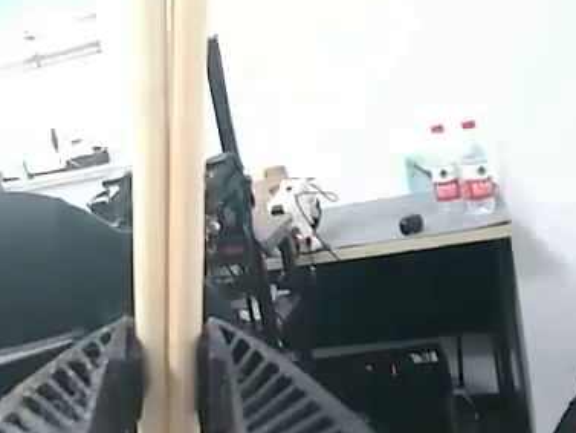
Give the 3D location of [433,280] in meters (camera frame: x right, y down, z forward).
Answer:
(0.225, 0.100, 1.118)

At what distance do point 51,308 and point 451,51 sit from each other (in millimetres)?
842

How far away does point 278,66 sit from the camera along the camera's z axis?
4.543 feet

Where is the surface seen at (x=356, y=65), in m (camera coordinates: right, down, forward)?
(0.127, -0.282, 1.317)

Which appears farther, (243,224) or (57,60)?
(57,60)

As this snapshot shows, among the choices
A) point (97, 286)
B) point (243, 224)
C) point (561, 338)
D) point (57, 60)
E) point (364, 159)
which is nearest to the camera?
point (97, 286)

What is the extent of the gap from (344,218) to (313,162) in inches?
7.18

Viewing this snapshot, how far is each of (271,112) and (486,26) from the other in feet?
1.45

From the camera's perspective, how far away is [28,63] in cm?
176.8

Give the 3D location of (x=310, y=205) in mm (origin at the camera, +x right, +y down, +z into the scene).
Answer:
(35, -17, 1088)

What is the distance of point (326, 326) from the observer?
3.806 ft

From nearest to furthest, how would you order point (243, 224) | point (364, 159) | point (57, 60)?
1. point (243, 224)
2. point (364, 159)
3. point (57, 60)

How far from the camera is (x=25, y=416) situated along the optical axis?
9.5 cm

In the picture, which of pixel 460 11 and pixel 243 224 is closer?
pixel 243 224

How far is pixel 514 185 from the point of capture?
109.5 cm

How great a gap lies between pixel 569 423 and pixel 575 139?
0.38m

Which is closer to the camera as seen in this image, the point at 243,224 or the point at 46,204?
the point at 46,204

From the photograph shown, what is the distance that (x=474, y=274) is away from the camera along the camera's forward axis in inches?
43.54

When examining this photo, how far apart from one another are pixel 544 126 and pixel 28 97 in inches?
51.04

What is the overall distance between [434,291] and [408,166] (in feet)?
0.91

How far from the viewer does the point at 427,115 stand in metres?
1.23

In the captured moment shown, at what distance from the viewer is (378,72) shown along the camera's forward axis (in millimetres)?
1292

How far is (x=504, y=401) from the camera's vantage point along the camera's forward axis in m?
1.14
